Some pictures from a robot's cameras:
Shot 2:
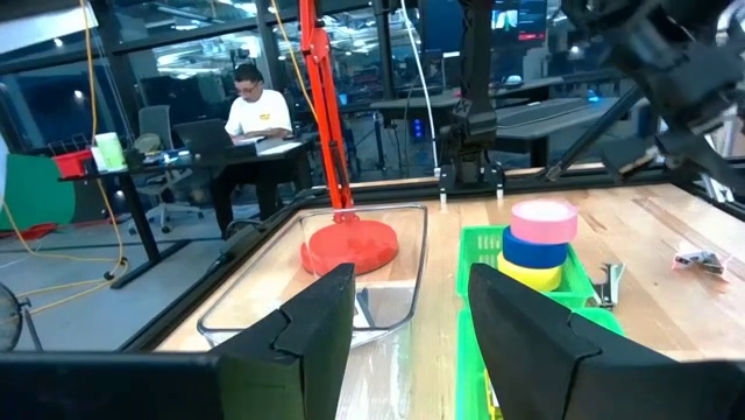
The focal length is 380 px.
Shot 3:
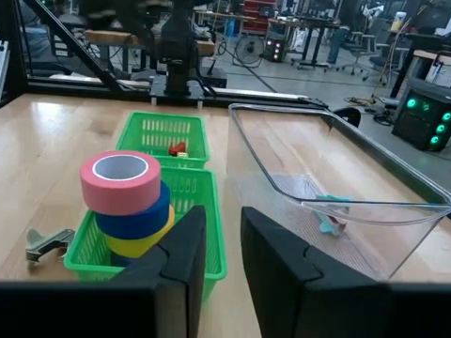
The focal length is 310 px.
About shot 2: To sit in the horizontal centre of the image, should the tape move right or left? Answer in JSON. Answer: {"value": "left"}
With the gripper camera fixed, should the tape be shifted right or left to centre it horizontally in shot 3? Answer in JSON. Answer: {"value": "right"}
